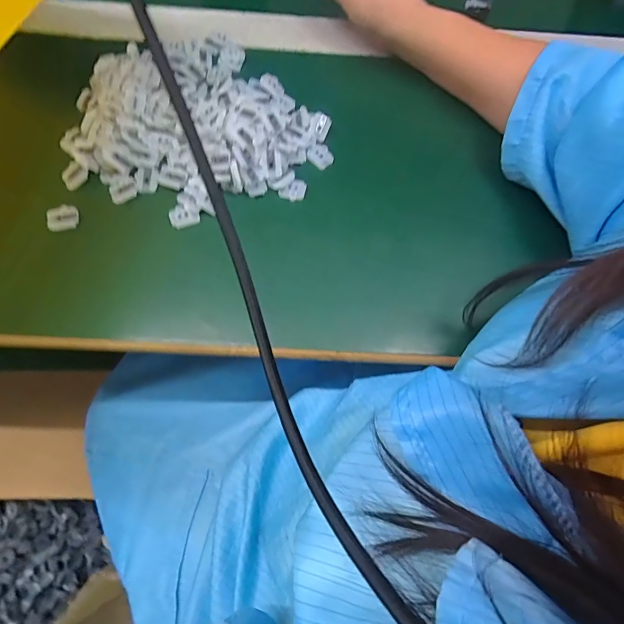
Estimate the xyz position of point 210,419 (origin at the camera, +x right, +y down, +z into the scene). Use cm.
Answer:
(-10.3, 10.8, 38.9)

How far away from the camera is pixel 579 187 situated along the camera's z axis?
25.5 cm

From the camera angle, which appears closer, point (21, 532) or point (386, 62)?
point (386, 62)

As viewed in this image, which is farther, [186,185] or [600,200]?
[186,185]

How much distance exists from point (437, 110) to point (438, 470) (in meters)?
0.328

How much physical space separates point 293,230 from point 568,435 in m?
0.406

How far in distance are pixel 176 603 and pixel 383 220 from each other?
42.2cm

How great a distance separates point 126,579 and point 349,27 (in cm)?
54.9

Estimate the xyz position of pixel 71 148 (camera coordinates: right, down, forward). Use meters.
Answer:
(-0.195, -0.132, 0.311)

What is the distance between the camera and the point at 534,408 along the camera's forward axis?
0.526 ft

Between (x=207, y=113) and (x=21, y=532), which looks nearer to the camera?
(x=207, y=113)

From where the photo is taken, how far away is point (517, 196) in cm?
32.7

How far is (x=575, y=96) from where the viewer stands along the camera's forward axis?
27.9cm

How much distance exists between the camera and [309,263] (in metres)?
0.538

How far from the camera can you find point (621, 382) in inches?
6.00

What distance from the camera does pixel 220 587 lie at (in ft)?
0.859

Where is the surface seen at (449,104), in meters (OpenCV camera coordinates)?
(0.128, -0.193, 0.356)

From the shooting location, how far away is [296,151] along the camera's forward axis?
0.324m

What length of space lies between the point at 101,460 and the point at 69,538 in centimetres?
42.6

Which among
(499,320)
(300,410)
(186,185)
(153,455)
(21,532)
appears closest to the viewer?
(499,320)

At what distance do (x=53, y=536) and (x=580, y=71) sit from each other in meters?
0.953

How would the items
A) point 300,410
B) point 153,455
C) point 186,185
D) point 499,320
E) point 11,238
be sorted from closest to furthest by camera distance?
point 499,320 < point 186,185 < point 300,410 < point 153,455 < point 11,238

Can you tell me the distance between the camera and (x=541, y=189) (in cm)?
30.0
